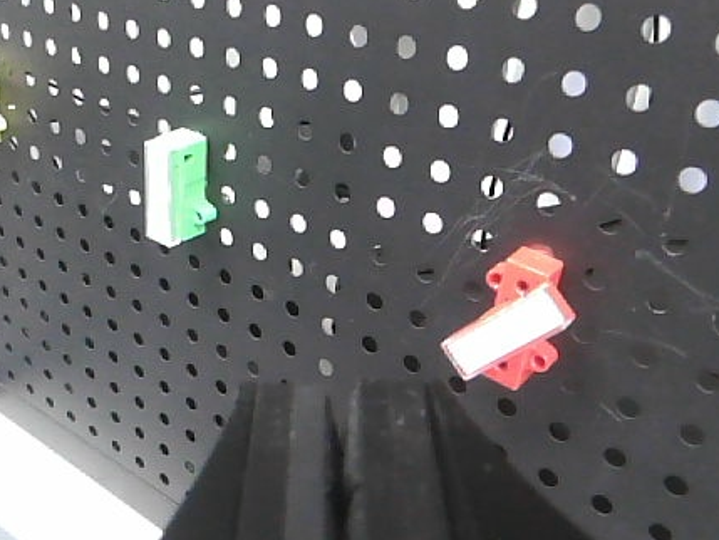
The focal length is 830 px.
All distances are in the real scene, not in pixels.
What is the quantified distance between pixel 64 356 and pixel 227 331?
0.115 metres

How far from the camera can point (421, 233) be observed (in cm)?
24.8

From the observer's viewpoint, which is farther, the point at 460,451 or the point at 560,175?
the point at 560,175

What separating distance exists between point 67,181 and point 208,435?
11.9cm

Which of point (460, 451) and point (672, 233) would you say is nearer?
point (460, 451)

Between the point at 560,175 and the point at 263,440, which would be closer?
the point at 263,440

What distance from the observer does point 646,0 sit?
0.194 metres

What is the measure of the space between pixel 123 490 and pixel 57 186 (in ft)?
0.468

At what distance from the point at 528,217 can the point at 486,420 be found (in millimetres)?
66

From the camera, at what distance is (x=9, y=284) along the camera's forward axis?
391mm

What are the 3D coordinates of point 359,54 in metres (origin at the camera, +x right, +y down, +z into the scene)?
(0.000, -0.064, 0.242)

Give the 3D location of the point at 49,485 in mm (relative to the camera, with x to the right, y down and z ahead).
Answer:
(-148, 103, 403)

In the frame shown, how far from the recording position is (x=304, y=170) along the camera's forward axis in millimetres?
267

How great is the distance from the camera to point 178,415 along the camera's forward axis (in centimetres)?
34.2

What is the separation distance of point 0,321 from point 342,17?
258mm

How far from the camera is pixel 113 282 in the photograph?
0.341 meters

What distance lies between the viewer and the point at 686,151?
199 millimetres

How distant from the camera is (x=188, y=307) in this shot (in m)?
0.318

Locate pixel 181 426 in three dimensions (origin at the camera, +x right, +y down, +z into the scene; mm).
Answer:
(-73, 64, 343)

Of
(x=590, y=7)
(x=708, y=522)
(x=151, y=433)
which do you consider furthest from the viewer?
(x=151, y=433)

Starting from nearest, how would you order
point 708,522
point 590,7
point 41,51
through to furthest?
point 590,7, point 708,522, point 41,51

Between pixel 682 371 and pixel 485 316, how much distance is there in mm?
51

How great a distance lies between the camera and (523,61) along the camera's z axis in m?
0.214
